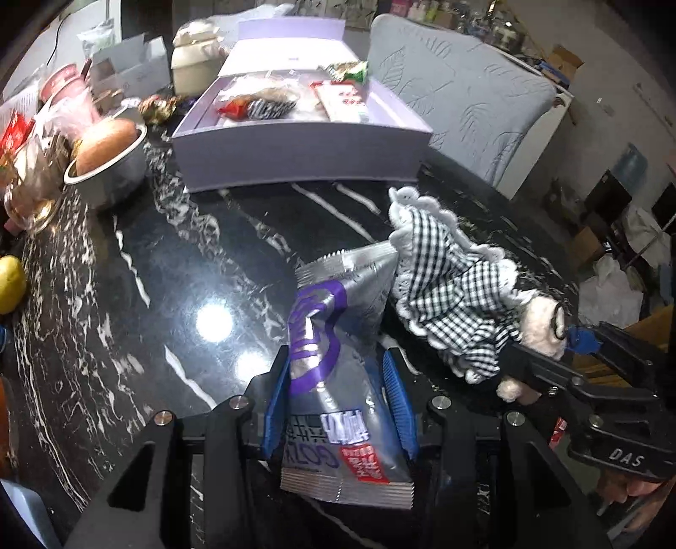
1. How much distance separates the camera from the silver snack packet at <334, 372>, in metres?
0.082
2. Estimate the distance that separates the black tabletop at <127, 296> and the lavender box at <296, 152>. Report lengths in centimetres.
16.8
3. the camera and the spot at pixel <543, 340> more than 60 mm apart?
yes
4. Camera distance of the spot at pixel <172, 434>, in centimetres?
5.7
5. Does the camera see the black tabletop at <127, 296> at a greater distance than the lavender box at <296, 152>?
no
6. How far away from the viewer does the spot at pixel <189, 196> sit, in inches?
7.5
